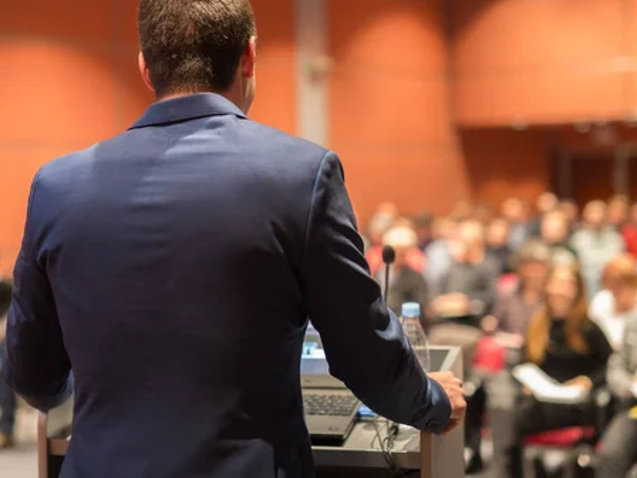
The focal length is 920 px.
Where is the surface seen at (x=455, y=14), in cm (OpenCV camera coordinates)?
(199, -326, 1334)

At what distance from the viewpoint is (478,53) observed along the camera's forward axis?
43.1 ft

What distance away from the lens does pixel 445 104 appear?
44.1 ft

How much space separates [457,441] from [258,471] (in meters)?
0.79

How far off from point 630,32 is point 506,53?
1689 mm

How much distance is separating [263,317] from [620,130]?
13657 mm

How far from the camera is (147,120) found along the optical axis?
1325mm

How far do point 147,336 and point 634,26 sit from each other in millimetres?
11804

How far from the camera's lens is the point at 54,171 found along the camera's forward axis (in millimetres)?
1318

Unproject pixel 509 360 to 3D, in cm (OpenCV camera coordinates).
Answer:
(107, 68, 512)

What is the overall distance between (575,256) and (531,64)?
19.6ft

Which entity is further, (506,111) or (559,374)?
(506,111)

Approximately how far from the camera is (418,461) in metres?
1.66

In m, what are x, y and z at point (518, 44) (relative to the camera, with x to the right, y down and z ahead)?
(2.77, -2.69, 12.71)

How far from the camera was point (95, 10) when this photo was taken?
29.1ft

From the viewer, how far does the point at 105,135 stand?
894 centimetres

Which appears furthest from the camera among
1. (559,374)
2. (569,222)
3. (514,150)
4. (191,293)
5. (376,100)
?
(514,150)

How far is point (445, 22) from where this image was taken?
1338 centimetres

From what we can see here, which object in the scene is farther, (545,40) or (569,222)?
(545,40)

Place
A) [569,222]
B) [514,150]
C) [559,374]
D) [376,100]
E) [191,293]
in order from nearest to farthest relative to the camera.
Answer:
[191,293] < [559,374] < [569,222] < [376,100] < [514,150]

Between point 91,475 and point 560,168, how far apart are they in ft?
47.0

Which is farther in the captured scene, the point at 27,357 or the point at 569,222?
the point at 569,222

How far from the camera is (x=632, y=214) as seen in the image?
36.3ft
